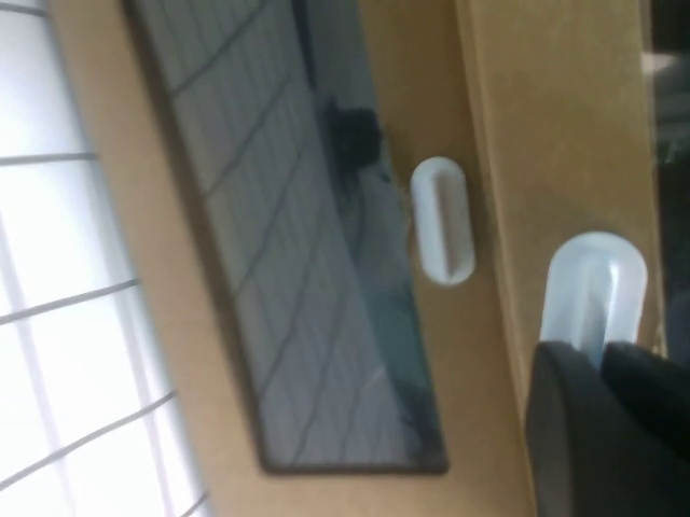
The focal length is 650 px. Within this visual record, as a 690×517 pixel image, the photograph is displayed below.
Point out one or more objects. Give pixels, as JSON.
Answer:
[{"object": "white handle", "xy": [594, 285]}]

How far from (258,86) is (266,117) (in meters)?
0.01

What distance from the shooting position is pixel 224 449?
25.4 centimetres

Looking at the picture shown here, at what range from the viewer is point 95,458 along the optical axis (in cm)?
23.0

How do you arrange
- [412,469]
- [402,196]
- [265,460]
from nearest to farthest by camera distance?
[402,196]
[412,469]
[265,460]

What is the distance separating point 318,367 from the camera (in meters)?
0.23

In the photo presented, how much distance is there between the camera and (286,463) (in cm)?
25.0

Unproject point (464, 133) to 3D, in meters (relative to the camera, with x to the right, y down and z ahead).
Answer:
(0.035, -0.036, 0.179)

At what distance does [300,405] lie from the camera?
0.790ft

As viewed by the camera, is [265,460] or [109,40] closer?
[109,40]

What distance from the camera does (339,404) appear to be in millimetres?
233

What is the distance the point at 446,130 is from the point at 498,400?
0.267 ft

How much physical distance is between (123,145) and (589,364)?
18.2 cm

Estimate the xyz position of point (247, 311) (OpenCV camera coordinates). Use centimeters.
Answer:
(-3.3, 1.7, 23.8)

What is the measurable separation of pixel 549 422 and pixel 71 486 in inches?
6.93

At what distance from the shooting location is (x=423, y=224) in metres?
0.19

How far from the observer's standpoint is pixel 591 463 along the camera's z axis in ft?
0.23

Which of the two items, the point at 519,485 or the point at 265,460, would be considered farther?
the point at 265,460
